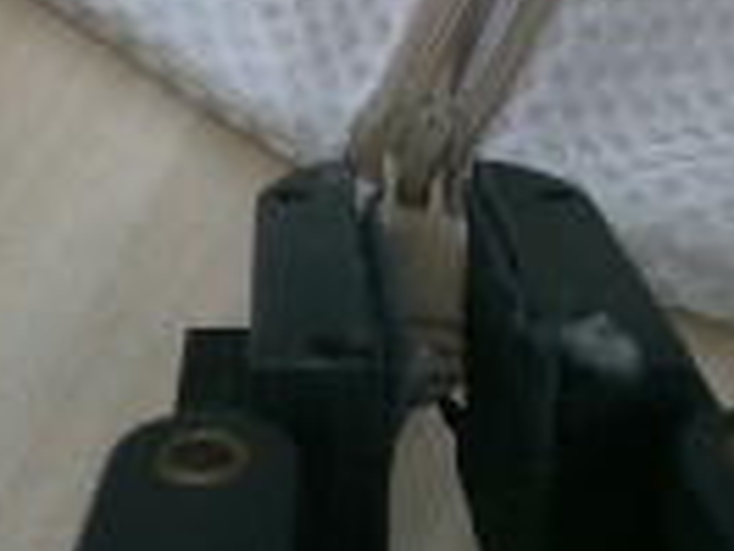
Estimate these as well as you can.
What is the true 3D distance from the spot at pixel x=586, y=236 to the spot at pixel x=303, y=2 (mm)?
51 mm

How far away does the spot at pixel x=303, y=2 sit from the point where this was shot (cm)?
12.5 cm

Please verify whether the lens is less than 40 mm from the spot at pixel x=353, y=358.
no

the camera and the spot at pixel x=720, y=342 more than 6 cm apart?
yes

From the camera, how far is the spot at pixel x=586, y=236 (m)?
0.088 m

